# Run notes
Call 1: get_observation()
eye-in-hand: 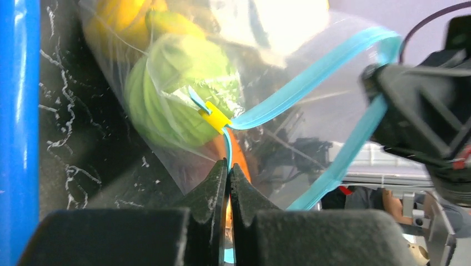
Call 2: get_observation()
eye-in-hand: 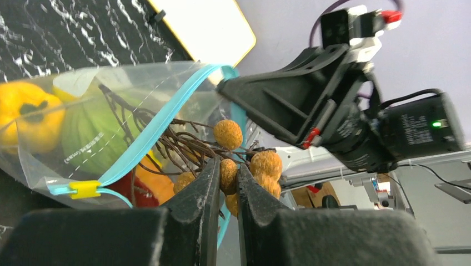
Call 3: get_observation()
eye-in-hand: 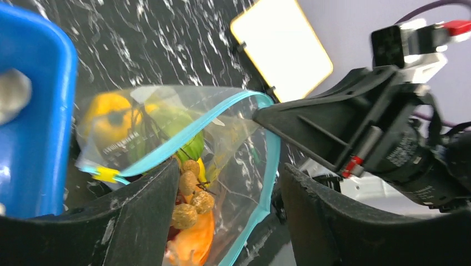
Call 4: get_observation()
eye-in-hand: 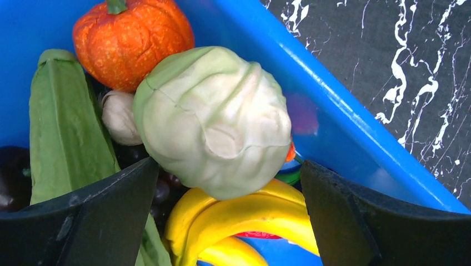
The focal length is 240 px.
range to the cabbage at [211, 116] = 113 mm
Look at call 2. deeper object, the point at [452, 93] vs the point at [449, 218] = the point at [449, 218]
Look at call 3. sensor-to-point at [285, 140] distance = 206 mm
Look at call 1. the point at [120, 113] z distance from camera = 295 mm
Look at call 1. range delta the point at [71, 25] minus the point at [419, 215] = -619 mm
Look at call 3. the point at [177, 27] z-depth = 545 mm
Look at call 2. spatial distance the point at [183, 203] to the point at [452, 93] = 849 mm
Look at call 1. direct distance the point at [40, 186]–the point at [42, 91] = 91 mm
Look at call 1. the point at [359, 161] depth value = 523 mm
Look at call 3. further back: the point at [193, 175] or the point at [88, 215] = the point at [193, 175]
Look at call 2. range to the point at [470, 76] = 613 mm
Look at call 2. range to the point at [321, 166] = 880 mm
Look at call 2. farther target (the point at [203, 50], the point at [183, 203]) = the point at [203, 50]
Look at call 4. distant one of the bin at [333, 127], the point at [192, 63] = the bin at [333, 127]
